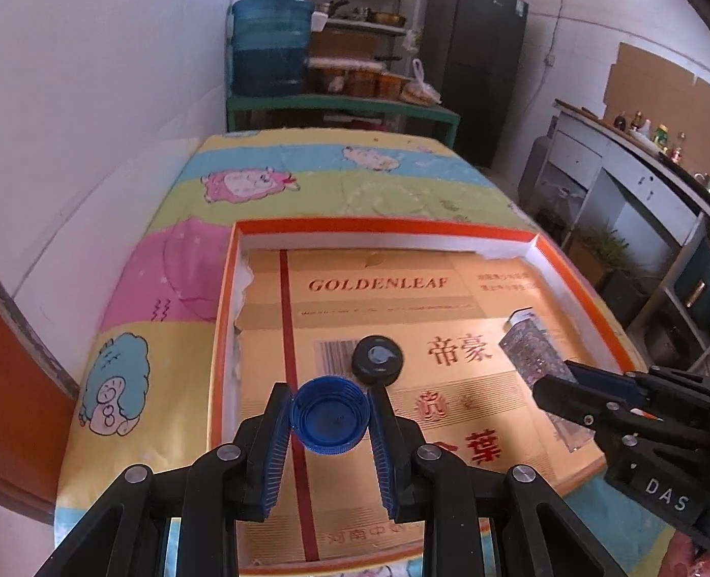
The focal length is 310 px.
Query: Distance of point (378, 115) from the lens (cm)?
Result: Approximately 176.3cm.
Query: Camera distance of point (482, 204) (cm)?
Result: Approximately 40.3cm.
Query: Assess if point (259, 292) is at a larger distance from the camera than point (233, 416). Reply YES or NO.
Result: YES.
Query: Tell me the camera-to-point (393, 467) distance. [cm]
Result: Approximately 7.4cm.
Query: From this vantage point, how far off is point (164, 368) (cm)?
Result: Approximately 16.1cm.
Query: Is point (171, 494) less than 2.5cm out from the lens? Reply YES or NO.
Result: NO.
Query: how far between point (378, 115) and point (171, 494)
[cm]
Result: Approximately 206.4cm.
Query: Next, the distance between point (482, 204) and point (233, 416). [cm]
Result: Approximately 39.8cm.
